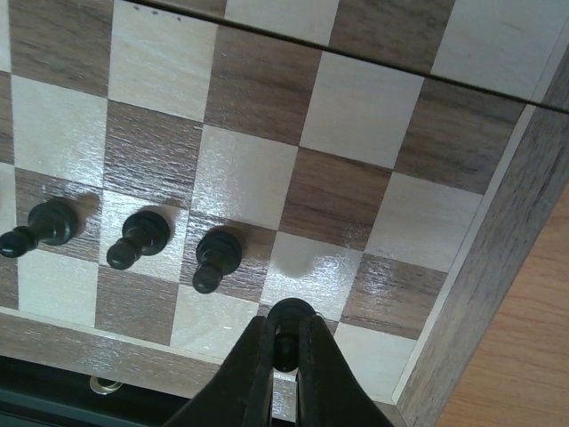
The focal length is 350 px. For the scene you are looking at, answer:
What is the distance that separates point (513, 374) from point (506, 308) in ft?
0.125

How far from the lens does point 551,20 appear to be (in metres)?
0.095

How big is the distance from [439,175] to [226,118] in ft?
0.228

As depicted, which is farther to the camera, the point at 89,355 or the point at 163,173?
the point at 89,355

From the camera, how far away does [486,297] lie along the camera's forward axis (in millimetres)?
123

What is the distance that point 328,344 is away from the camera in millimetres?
74

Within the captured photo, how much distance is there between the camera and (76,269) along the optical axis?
12.9cm

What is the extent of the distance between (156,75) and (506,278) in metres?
0.134

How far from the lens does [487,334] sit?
6.21 inches

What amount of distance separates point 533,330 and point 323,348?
0.446 feet

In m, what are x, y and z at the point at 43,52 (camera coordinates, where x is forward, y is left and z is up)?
(0.104, 0.073, 0.048)

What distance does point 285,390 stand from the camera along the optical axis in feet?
0.468

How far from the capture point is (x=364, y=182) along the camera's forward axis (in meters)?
0.112

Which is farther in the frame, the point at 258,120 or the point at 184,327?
the point at 184,327

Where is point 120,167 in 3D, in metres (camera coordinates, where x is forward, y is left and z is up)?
(0.115, 0.055, 0.015)

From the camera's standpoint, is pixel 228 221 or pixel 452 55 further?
pixel 228 221

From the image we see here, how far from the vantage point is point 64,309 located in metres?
0.135
